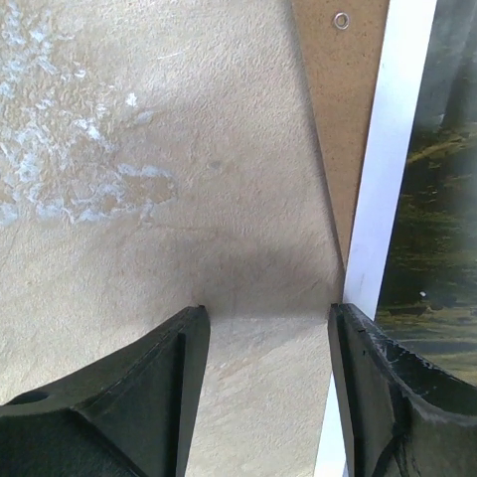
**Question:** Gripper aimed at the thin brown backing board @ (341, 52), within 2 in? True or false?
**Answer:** False

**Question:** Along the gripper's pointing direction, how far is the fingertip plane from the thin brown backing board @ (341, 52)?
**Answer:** 1.6 in

